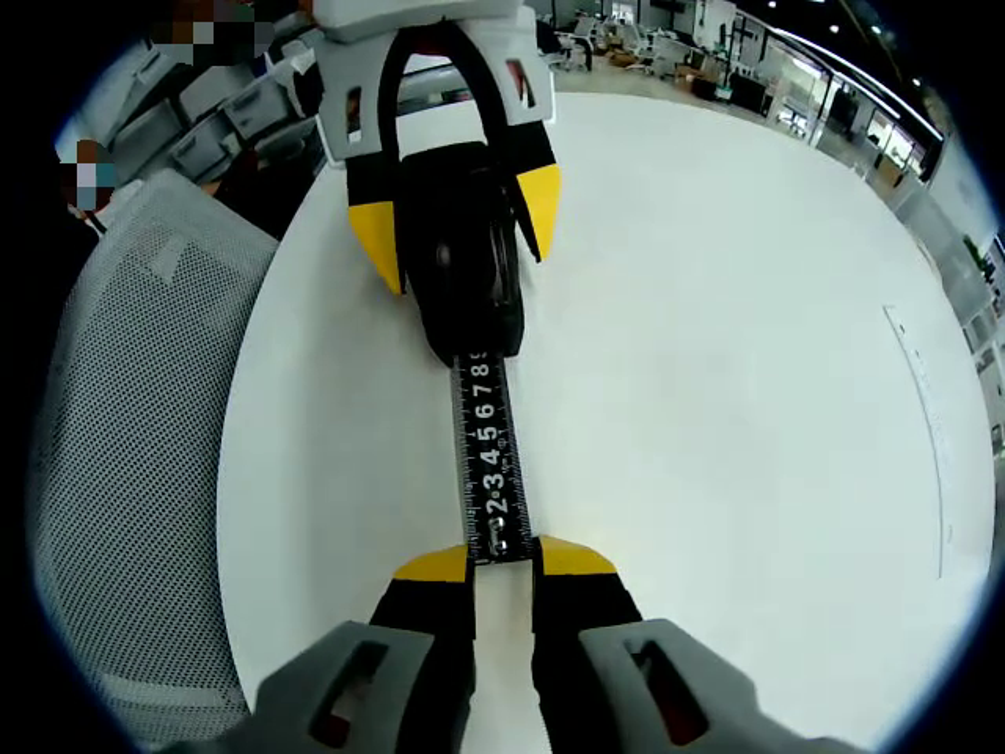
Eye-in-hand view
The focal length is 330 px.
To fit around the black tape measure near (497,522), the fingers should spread 2.3 cm.
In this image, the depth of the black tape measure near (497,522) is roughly 11.6 cm.
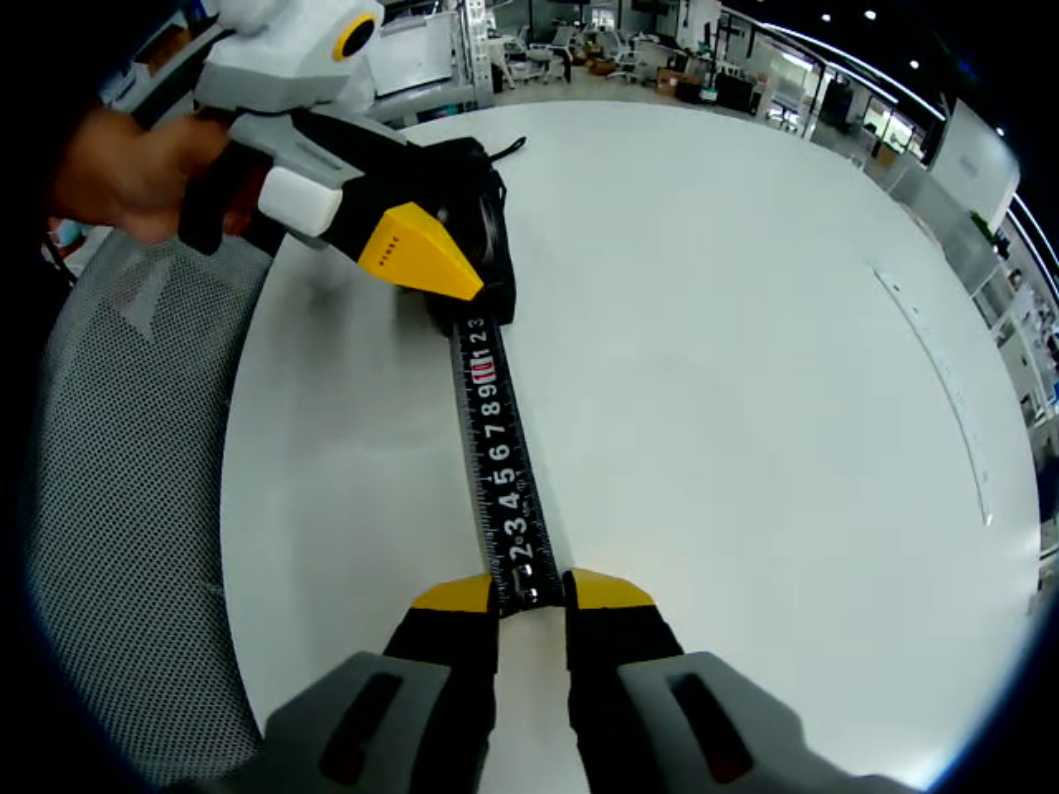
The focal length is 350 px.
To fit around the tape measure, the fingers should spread 2.3 cm.
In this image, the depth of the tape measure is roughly 12.2 cm.
